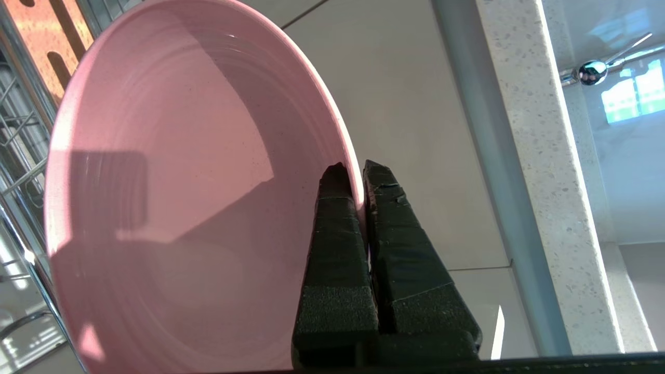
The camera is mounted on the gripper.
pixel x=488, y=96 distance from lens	28.8 centimetres
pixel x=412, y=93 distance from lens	32.4 centimetres
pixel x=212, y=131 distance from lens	17.6 centimetres
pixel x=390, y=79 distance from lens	33.1 centimetres
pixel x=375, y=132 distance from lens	36.1 centimetres
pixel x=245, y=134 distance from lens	16.8 centimetres
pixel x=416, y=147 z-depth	34.2 centimetres
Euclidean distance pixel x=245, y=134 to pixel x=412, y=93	20.8 centimetres
